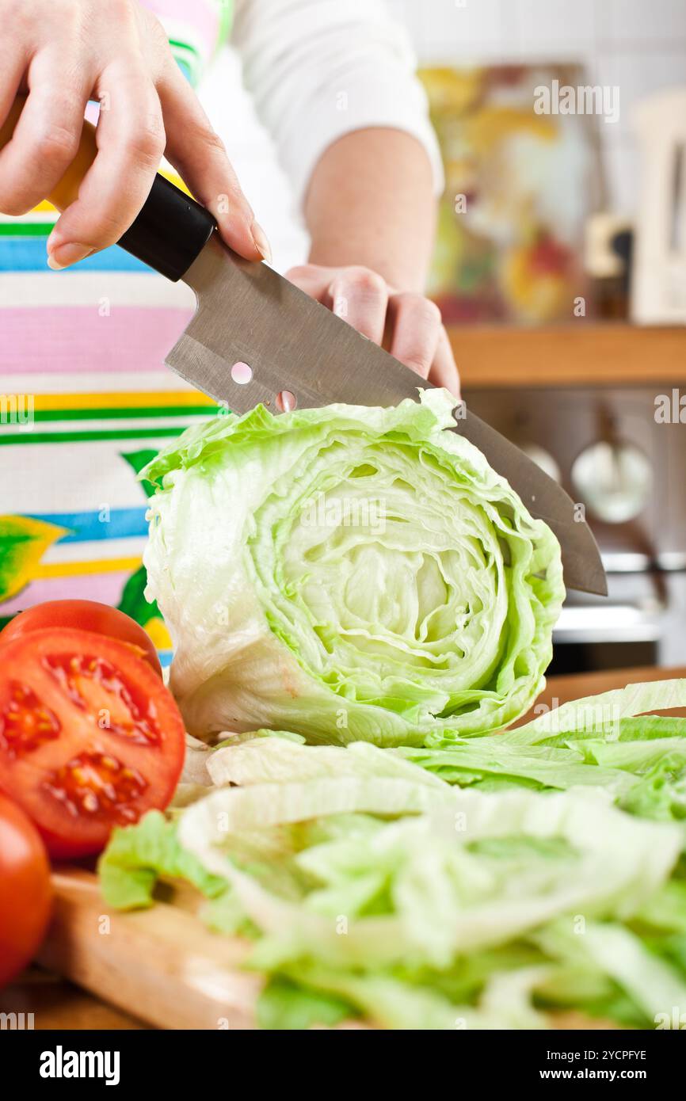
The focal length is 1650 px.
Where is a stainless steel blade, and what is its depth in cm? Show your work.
Position in the image: (338, 375)
Edge pixels: (186, 280), (606, 580)
Apparent span = sqrt((606 - 186)**2 + (580 - 280)**2) = 516 px
Physical span ~ 17.0 cm
Distance = focal length * physical span / apparent span = 1650 * 17.0 / 516 = 54.4 cm
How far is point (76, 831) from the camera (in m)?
0.430
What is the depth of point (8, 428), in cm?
61.5
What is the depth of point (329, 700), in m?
0.504
